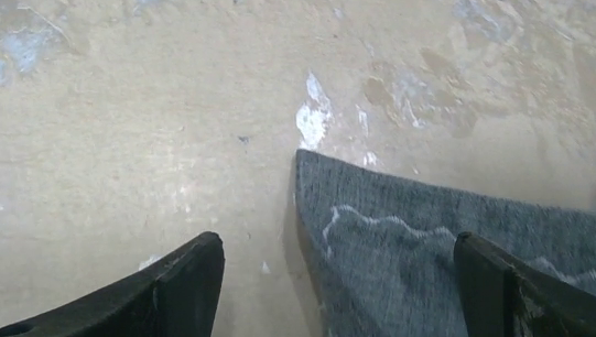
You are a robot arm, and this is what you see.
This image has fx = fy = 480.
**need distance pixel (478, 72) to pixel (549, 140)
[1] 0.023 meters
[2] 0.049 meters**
[2] 0.049 meters

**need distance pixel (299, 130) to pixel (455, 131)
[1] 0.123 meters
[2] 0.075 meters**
[2] 0.075 meters

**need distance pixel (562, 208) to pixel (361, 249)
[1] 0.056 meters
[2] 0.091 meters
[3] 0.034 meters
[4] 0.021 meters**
[2] 0.091 meters

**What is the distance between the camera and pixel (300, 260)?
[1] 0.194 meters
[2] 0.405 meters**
[1] 0.194 meters

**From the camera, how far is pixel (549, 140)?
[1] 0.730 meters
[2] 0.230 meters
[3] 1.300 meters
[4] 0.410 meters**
[2] 0.230 meters

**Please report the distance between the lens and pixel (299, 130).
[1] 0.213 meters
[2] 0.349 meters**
[1] 0.213 meters

